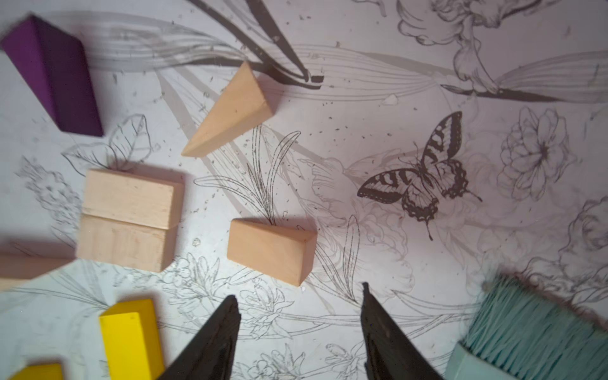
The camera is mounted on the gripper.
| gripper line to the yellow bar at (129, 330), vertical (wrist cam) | down by 0.065m |
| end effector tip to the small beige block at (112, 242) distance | 0.139m |
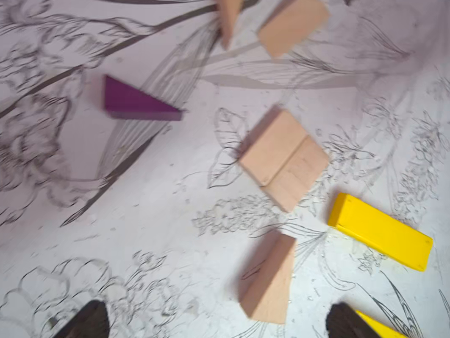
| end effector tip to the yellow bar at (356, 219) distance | 0.191m |
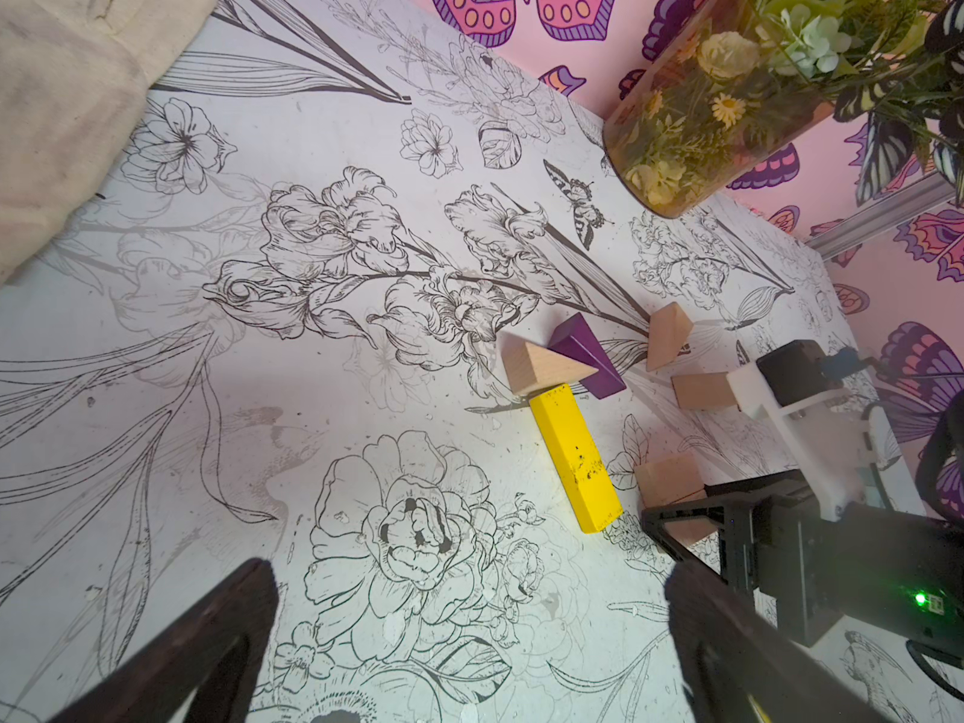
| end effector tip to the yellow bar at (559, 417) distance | 0.192m |
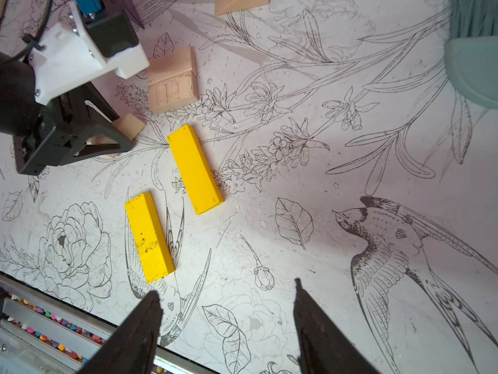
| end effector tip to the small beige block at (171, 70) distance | 0.239m |
